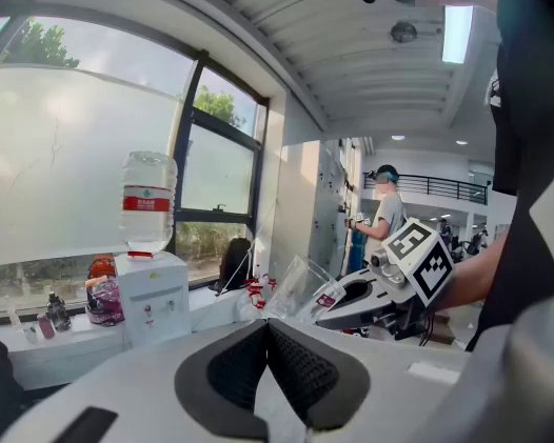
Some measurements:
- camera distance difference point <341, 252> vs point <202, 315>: 143 cm
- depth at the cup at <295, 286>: 18 cm
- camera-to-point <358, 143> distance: 654 cm
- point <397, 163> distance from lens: 573 cm
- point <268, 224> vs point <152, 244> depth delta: 116 cm
